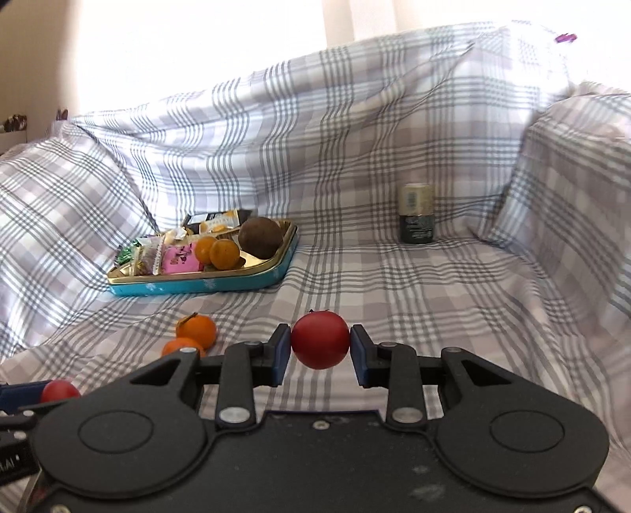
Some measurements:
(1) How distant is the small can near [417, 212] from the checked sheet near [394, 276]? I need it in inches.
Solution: 5.0 in
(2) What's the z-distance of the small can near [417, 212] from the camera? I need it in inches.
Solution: 16.7 in
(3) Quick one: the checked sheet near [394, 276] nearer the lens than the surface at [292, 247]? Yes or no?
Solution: yes
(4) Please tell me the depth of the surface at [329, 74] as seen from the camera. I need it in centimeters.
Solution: 40.7 cm
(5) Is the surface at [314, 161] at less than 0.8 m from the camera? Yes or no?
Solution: yes
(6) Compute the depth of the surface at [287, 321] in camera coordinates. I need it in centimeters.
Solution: 29.2 cm
